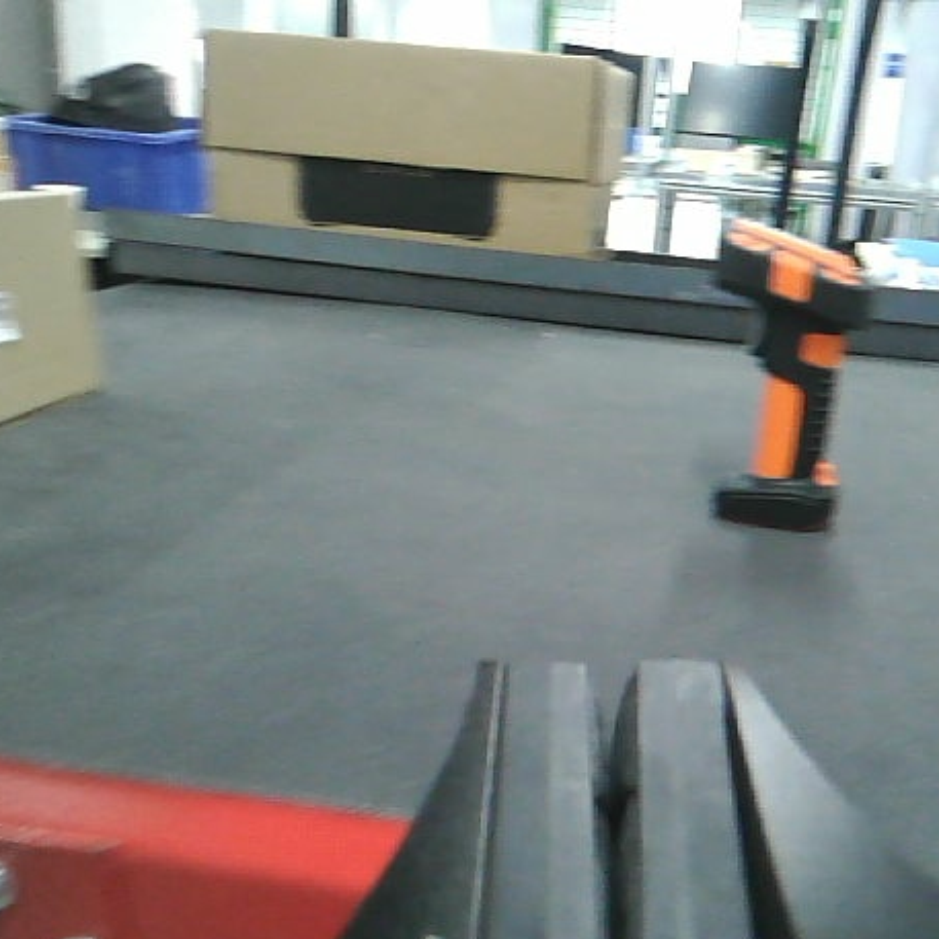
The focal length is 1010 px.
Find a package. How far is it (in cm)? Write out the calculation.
Location: (23, 307)
Endpoints: (26, 192), (26, 411)
Size in the image = 411 − 192 = 219 px
Physical size ≈ 14.9 cm
Distance = focal length × physical size / size in the image = 1010 × 14.9 / 219 = 68.7 cm
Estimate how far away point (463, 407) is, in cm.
84.2
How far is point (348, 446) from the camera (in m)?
0.73
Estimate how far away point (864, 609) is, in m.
0.54
